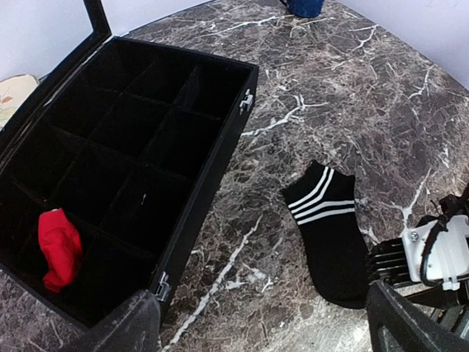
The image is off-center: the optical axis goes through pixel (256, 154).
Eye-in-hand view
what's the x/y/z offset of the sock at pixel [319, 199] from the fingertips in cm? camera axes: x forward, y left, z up 24.7, -7.5, -0.1
